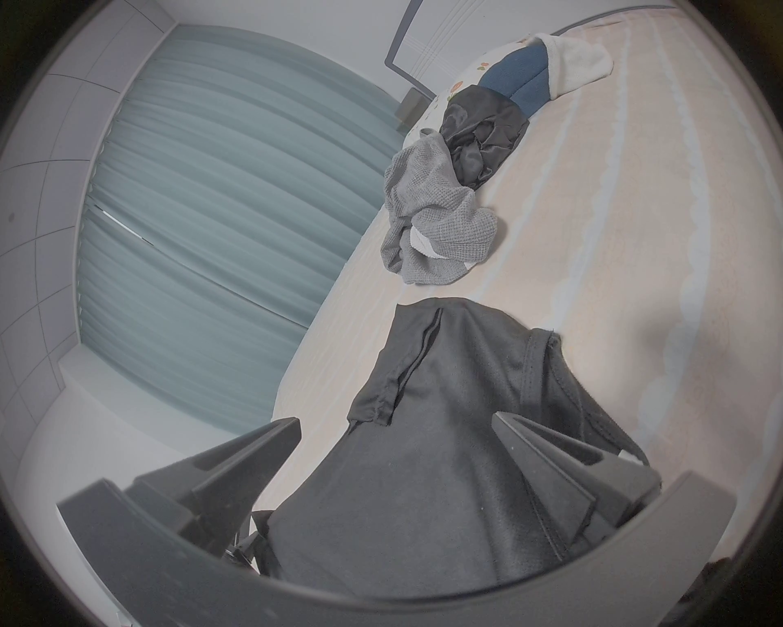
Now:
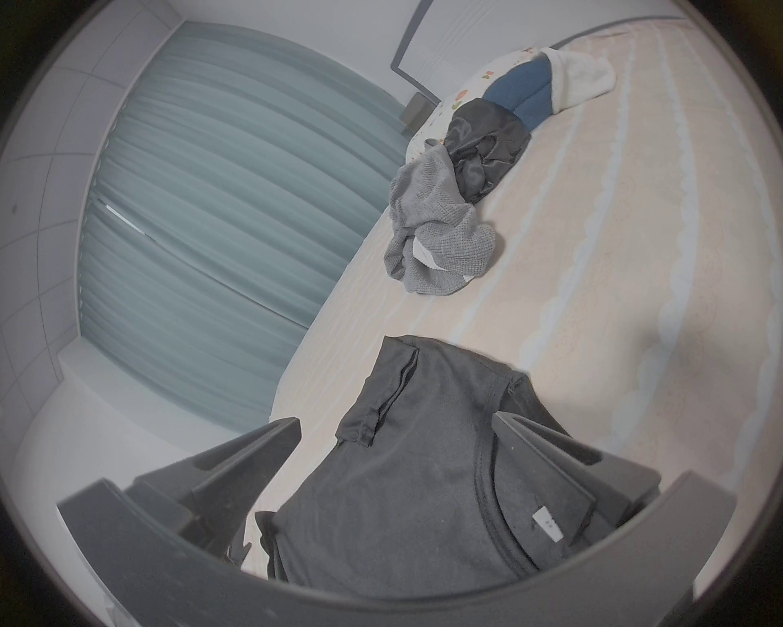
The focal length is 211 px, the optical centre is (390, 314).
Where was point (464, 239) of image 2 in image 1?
[464, 222]
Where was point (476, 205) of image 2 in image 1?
[475, 191]
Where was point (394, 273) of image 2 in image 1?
[392, 266]
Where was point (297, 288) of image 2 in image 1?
[296, 288]
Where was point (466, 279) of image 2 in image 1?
[467, 267]
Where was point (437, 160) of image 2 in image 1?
[433, 145]
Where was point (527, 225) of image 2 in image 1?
[530, 207]
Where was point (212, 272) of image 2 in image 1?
[210, 275]
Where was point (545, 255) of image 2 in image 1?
[551, 235]
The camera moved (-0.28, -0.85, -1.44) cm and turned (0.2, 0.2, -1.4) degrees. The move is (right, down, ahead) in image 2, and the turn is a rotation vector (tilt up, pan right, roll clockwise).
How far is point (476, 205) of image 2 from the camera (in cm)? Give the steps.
Match in image 1: (475, 191)
Lens distortion: too large to triangulate
Estimated depth ≈ 29.1 cm
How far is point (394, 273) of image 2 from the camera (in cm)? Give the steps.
Match in image 1: (392, 266)
Lens distortion: small
Corrected for the turn = (392, 266) rotated by (-0.2, -0.2, 1.4) degrees = (392, 267)
Shift in y = 267 - 273 = -6 px, too small to triangulate
Estimated depth ≈ 37.3 cm
